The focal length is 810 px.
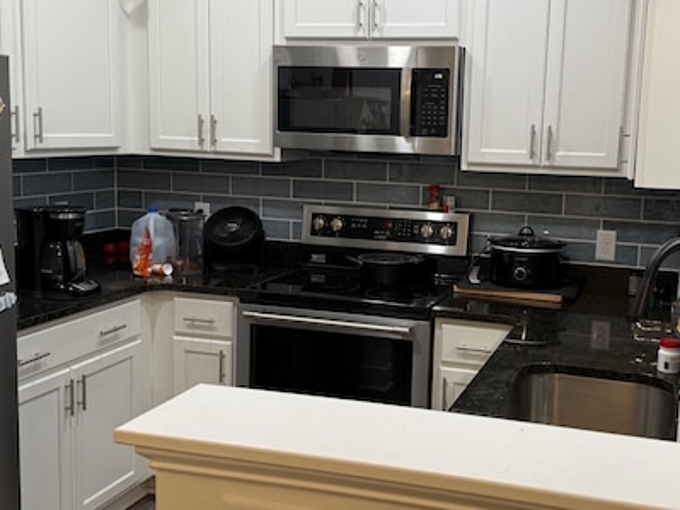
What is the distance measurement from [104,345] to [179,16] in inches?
52.9

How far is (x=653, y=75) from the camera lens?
8.44ft

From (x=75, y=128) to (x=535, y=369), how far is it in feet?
6.70

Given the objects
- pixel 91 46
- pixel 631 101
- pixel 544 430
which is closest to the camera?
pixel 544 430

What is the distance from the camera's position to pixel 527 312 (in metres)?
2.76

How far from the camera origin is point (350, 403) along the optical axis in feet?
3.33

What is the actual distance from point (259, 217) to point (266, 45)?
812 mm

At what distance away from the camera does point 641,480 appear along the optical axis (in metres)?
0.78

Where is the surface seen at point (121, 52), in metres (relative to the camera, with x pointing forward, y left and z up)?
(3.41, 0.89, 0.84)

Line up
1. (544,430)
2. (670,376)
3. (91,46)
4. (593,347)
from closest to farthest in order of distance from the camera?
(544,430) → (670,376) → (593,347) → (91,46)

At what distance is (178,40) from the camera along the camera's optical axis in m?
3.34

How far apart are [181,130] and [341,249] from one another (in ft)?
2.75

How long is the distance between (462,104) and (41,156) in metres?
1.55

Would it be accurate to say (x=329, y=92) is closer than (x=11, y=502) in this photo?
No

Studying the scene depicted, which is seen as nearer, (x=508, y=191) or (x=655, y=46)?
(x=655, y=46)

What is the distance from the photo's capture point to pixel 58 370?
278 centimetres

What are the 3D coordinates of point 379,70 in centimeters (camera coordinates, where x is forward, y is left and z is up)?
(300, -15, 69)

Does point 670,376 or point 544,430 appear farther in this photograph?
point 670,376

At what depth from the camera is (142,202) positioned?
3912 mm

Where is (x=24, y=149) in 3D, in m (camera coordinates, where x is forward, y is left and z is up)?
(2.96, 1.11, 0.37)

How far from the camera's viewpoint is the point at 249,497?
90cm

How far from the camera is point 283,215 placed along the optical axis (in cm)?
367

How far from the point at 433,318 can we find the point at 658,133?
987 millimetres
